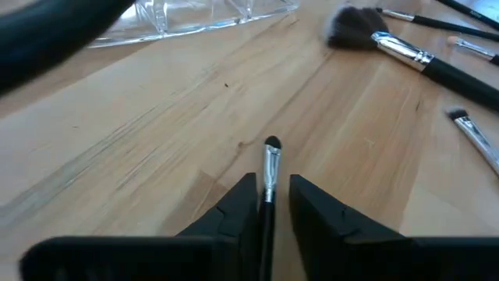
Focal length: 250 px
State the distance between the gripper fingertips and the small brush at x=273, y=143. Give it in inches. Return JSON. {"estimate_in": 1.0}
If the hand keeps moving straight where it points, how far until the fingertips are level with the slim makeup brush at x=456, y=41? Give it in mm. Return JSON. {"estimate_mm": 133}
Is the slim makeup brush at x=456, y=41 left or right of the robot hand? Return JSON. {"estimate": "right"}
